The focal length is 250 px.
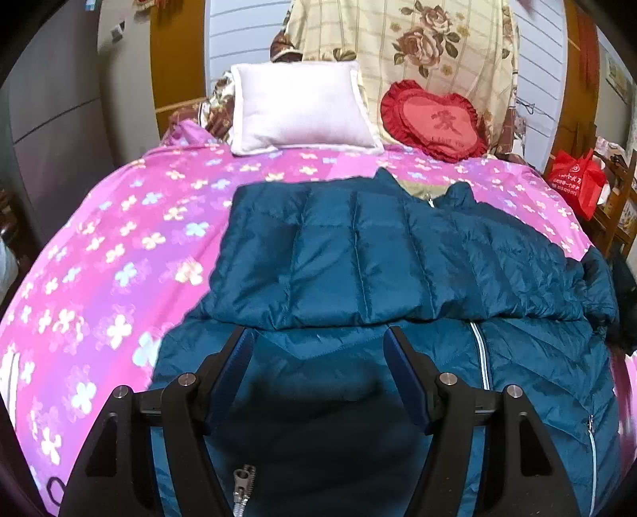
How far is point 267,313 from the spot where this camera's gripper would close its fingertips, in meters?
0.069

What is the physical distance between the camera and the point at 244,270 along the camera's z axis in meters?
0.200

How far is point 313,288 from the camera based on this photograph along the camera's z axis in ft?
0.661

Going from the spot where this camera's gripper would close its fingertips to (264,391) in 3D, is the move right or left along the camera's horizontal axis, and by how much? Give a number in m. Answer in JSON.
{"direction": "left", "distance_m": 0.038}

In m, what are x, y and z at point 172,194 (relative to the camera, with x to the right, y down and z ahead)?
(-0.288, -0.143, 0.404)

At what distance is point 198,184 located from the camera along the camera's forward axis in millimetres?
432

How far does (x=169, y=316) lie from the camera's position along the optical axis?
0.704 feet

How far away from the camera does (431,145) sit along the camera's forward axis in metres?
0.735

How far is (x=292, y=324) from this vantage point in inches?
7.33

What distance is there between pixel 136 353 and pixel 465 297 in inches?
12.35

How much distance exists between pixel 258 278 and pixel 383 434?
0.510 ft

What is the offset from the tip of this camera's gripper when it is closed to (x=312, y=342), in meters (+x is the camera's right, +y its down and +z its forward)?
(-0.005, 0.024, 0.053)

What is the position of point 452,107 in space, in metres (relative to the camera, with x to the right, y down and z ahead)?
(0.536, -0.640, 0.718)

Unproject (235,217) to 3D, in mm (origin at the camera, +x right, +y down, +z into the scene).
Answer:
(-89, -53, 247)

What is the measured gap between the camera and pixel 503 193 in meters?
0.508

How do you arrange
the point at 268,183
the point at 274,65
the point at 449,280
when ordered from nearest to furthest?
the point at 449,280 < the point at 268,183 < the point at 274,65

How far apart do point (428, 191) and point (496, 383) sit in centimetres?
33.9

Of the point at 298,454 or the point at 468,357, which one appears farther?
the point at 468,357

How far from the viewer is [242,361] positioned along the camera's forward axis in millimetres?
101

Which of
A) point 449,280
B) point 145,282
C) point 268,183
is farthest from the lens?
point 268,183

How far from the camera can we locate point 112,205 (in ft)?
1.223

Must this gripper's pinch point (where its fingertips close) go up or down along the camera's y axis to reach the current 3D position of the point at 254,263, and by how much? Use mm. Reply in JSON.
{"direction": "up", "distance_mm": 38}

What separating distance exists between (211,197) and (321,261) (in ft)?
0.923

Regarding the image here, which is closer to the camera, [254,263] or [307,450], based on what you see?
[307,450]

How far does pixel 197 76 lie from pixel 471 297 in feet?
4.246

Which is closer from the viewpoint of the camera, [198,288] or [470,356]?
[470,356]

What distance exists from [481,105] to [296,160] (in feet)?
2.820
